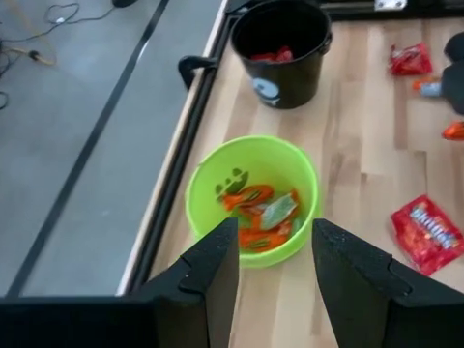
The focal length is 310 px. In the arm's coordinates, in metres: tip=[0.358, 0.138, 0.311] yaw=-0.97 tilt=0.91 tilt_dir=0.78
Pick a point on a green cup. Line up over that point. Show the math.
Green cup: at (255, 197)
Going straight down, the gripper lands at: (316, 324)
Gap right in the image ≈ -0.063 m
Gap up in the image ≈ 0.156 m
Image right, in the arm's axes = (cos(yaw), sin(yaw)) = (cos(-0.97), sin(-0.97)) = (0.565, -0.825)
Image up, in the arm's axes = (-sin(yaw), cos(yaw)) = (0.825, 0.565)
Move = gap right × image right + gap up × image up = -0.063 × (0.565, -0.825) + 0.156 × (0.825, 0.565) = (0.093, 0.140) m
Target = tip + move = (0.358, 0.138) + (0.093, 0.140) = (0.451, 0.278) m
Length of the move = √(0.093² + 0.140²) = 0.168 m
Lined up already (within 0.02 m)? 0.168 ≥ 0.02, so no
